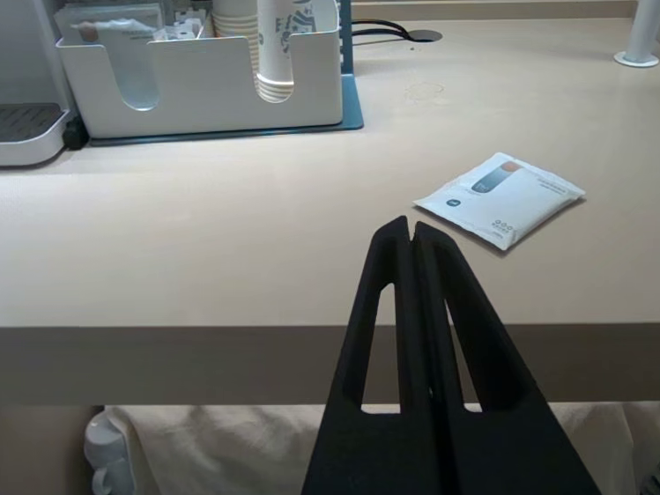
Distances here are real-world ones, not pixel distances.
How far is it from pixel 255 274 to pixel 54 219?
20.6 centimetres

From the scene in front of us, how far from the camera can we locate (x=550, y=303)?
400 mm

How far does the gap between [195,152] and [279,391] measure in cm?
28.5

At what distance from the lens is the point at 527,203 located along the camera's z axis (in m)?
0.49

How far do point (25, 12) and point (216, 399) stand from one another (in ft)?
1.43

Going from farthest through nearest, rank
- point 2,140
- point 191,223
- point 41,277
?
1. point 2,140
2. point 191,223
3. point 41,277

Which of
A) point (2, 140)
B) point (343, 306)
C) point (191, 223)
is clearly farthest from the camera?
point (2, 140)

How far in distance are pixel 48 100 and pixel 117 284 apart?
0.32 meters

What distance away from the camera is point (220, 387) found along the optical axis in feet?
1.45

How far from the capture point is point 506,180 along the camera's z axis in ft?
1.71

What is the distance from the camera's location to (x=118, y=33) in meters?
0.58

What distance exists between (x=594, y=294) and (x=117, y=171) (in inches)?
17.87

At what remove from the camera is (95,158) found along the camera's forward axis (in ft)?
1.99

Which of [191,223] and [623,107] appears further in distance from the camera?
[623,107]

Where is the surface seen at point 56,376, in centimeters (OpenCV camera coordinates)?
(-21.0, 10.0, 44.9)

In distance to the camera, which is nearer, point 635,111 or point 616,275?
point 616,275

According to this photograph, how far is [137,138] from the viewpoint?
63.3 cm

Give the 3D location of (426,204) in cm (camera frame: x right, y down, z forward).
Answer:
(8.5, -3.7, 50.1)

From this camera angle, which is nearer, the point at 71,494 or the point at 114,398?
the point at 114,398

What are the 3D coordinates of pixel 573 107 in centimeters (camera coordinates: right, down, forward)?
(28.1, -16.3, 65.2)

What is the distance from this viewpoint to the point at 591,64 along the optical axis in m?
0.75

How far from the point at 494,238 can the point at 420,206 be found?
0.08 metres

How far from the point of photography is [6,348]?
0.43 metres
